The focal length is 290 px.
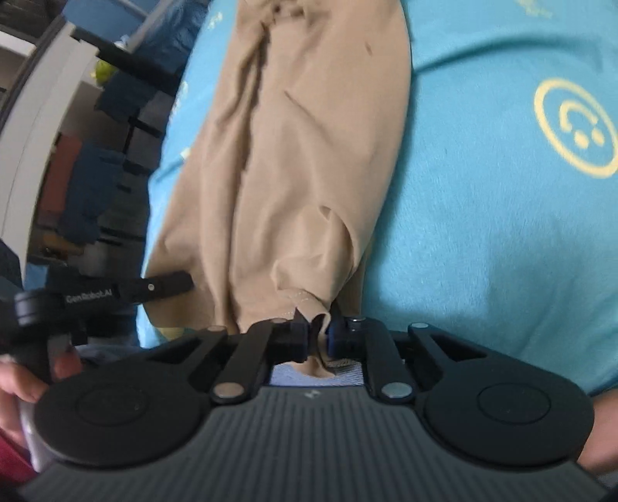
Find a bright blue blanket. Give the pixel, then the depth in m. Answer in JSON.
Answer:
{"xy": [483, 232], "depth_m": 0.146}

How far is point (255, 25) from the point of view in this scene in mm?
279

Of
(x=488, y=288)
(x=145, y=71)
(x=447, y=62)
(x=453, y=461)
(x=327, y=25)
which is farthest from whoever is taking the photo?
(x=145, y=71)

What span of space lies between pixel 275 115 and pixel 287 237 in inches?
4.13

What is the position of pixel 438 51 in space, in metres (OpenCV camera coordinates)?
(0.096, -0.147, 0.173)

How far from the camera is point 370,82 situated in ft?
0.613

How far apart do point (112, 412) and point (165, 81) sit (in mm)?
1003

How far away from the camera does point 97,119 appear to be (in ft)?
3.803

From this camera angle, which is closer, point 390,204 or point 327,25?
point 390,204

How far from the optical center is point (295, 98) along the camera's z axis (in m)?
0.211

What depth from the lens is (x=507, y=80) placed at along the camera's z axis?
0.145 metres

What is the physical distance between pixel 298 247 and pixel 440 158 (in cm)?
10.7

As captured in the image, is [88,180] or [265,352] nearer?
[265,352]

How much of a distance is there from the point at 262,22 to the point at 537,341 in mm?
412

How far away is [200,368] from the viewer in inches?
2.57

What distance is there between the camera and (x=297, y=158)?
0.640ft

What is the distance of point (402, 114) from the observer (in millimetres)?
176

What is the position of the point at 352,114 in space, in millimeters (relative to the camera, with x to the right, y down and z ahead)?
(27, -87, 186)
